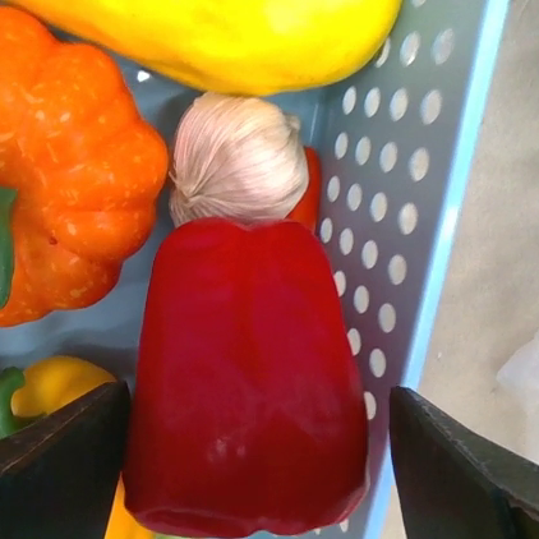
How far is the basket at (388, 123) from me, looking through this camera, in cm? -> roughly 15.6 cm
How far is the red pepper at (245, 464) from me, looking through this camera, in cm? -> roughly 11.3 cm
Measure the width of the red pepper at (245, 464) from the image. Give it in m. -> roughly 0.051 m
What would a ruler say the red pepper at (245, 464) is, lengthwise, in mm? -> roughly 72 mm
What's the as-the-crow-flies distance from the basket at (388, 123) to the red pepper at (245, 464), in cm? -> roughly 10.2 cm
